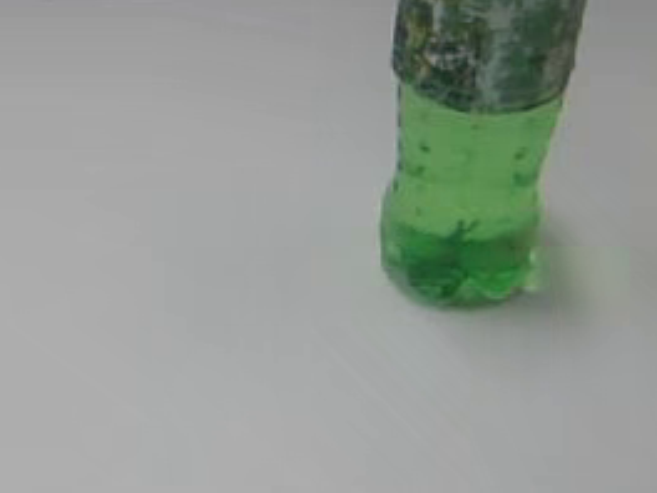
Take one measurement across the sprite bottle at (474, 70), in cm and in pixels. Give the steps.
True span ≈ 5.7 cm
Endpoints: (394, 60), (567, 82)
Apparent span = √((567 − 394)² + (82 − 60)²) = 174 px
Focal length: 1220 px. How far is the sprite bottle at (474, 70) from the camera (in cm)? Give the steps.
Depth = focal length × true span / apparent span = 1220 × 5.7 / 174 = 40.0 cm
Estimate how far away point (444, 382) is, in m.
0.45
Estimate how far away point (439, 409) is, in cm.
44.2
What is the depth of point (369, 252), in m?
0.50
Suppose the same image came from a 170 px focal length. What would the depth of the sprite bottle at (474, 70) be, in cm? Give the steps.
Depth = focal length × true span / apparent span = 170 × 5.7 / 174 = 5.6 cm
